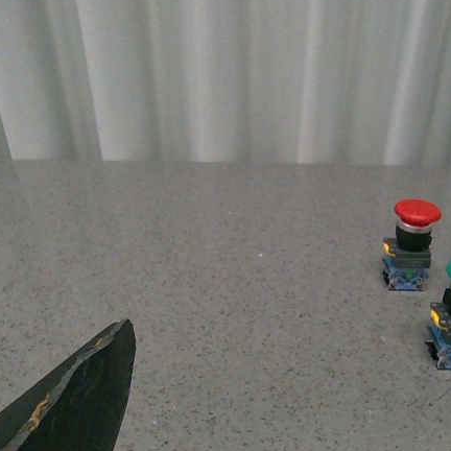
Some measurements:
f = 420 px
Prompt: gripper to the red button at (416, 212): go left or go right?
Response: The red button at (416, 212)? right.

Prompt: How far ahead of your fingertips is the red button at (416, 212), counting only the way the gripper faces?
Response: 23.1 cm along the approach axis.

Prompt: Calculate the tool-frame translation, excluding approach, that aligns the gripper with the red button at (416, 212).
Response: It's 11.9 cm right and 8.1 cm down.

